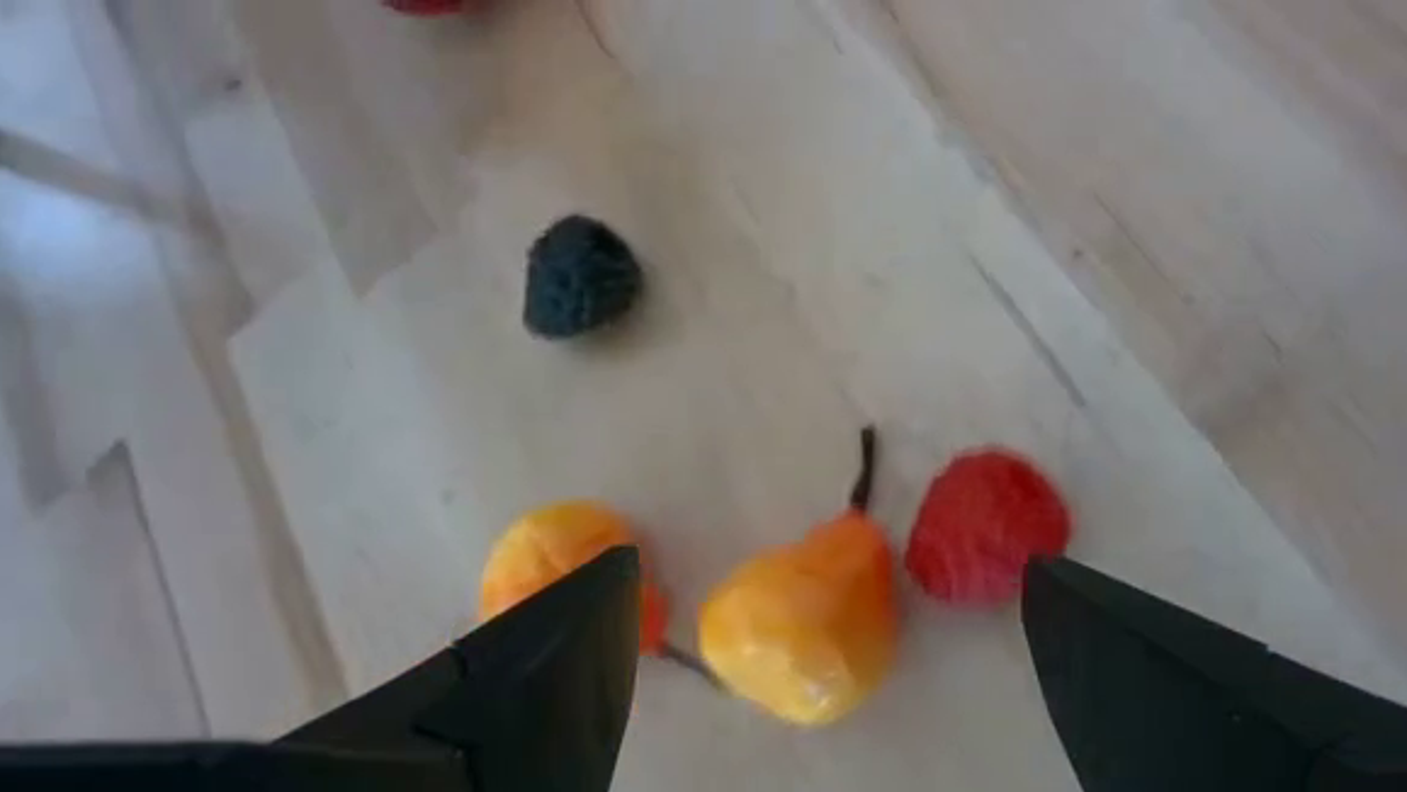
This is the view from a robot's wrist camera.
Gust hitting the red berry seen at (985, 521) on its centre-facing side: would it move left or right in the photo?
right
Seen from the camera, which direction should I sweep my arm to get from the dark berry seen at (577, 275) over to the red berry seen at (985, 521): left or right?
right
